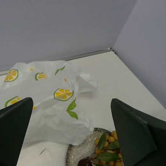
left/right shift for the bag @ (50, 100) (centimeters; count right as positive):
-7
